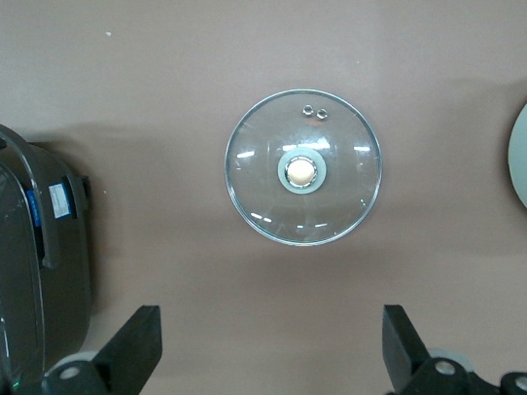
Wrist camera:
Is the lid located at (303, 164) at a distance of less than 20 cm from the tips of the gripper fingers?
Answer:
no
